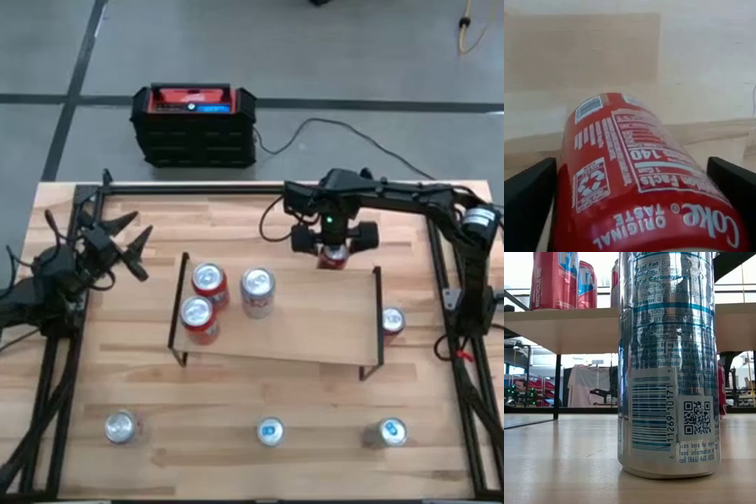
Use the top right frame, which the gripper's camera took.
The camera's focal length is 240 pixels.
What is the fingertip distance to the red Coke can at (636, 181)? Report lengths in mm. Around 45 millimeters
